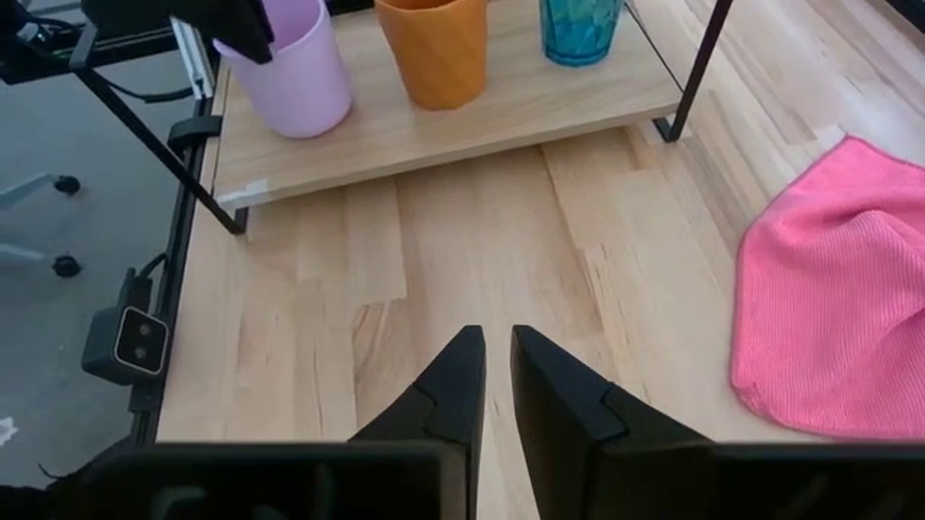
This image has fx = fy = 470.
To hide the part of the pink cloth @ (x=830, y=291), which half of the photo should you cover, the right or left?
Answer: Right.
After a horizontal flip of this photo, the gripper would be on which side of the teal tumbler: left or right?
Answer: Right.
